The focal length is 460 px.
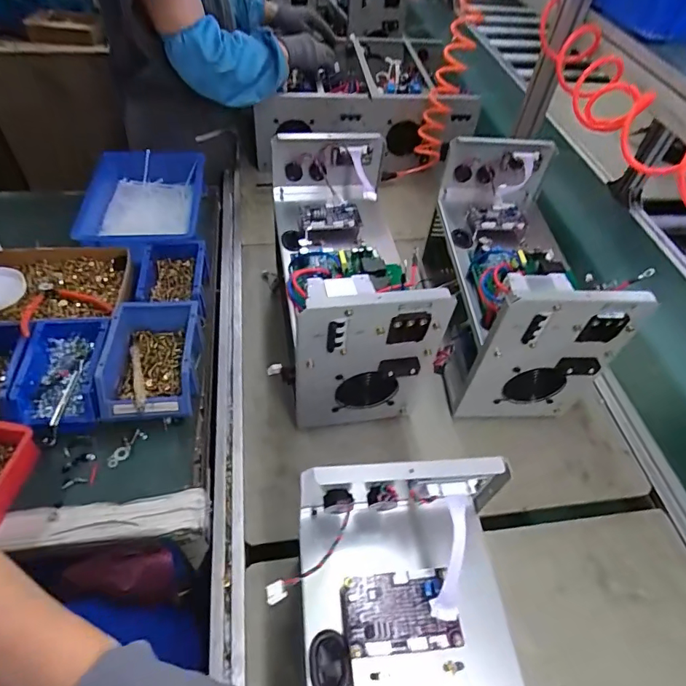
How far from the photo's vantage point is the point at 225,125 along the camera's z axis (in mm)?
1026

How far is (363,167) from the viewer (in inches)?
28.86

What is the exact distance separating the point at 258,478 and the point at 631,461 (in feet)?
1.811

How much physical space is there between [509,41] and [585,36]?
3.992 feet

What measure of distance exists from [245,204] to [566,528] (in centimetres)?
89.4

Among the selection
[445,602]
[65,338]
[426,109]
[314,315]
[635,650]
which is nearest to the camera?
[445,602]

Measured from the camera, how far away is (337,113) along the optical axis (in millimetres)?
1015

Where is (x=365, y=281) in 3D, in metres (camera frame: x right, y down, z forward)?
(0.027, -0.073, 0.543)

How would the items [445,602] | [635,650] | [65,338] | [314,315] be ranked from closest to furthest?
[445,602], [314,315], [635,650], [65,338]

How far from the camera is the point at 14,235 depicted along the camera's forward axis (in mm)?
945

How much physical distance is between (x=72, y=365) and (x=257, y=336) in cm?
28.1

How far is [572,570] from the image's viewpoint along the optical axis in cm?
59.8

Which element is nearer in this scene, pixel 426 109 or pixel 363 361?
pixel 363 361

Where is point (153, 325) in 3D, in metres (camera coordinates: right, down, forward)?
(-0.302, -0.027, 0.729)

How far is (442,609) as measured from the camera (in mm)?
376

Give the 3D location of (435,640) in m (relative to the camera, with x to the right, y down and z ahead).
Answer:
(0.075, 0.242, 0.373)

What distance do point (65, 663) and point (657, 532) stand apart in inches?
28.02

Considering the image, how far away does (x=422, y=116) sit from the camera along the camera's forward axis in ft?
3.404

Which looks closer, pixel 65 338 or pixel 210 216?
pixel 65 338

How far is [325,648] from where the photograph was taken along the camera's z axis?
15.23 inches

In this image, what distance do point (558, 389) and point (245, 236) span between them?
664 mm

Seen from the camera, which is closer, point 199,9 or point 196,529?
point 196,529

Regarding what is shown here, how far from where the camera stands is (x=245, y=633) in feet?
1.777
